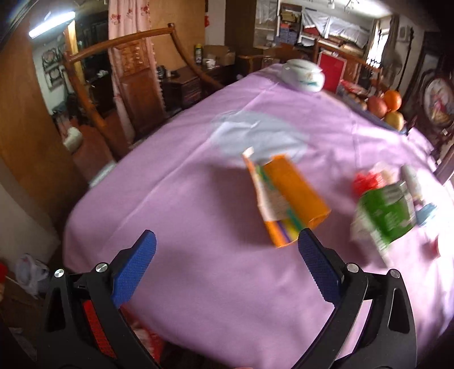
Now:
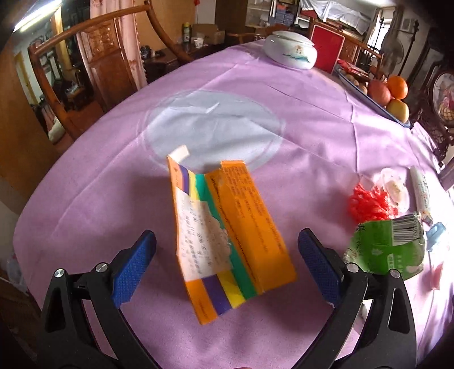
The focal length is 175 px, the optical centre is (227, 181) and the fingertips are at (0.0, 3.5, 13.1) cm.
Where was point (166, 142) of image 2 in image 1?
[229, 146]
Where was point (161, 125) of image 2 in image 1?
[223, 134]
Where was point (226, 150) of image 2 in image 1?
[271, 152]
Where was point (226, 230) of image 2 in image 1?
[283, 196]
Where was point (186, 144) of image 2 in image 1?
[251, 146]
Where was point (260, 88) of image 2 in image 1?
[285, 110]
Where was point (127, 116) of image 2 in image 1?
[191, 126]
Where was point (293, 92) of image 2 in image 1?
[308, 113]
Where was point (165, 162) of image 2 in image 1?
[234, 158]
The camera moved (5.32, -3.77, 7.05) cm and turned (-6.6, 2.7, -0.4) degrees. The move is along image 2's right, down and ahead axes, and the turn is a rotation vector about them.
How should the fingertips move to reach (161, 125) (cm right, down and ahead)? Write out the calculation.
In image 1: (223, 134)
Lens distortion: too large to triangulate
Depth by eye: about 17.3 cm
Right of the camera: about -7.1 cm
Down from the camera: about -6.1 cm
Offset = (right, down, depth) - fingertips = (-7.1, -6.1, 17.3) - (0.0, 3.5, 13.1) = (-7.1, -9.6, 4.2) cm
Between the fingers? no
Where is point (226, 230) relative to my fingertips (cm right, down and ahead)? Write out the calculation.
In image 1: (283, 196)
Lens distortion: small
With the camera's turn undone = (283, 196) rotated by (6.6, -2.7, 0.4) degrees = (274, 176)
Shift in y = 176 - 230 = -54 px
Pixels from centre = 176 - 181 = -5 px
Depth = (focal length * move down - pixels from centre * move ahead) / shift = (175 * (-3.77) - (-5) * 7.05) / (-54) = (-659.75 - (-35.25)) / (-54) = -624.5 / (-54) = 11.6 cm
Right of the camera = (x - centre x) * depth / focal length = (226 - 227) * 11.6 / 175 = -0.1 cm
Down from the camera = (y - centre y) * depth / focal length = (230 - 181) * 11.6 / 175 = 3.2 cm
Offset = (right, down, depth) - fingertips = (-0.1, 3.2, 11.6) - (0.0, 3.5, 13.1) = (-0.1, -0.3, -1.5) cm
Between the fingers? yes
